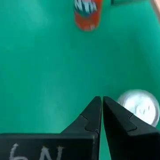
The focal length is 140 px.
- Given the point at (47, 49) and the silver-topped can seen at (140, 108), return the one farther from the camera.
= point at (47, 49)
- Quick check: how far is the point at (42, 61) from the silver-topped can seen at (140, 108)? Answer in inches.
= 9.7
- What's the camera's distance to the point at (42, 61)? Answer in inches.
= 14.0
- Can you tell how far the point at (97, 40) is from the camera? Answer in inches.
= 14.4
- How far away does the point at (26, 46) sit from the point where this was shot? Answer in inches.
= 14.4
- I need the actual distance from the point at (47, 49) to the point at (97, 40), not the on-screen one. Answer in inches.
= 4.9
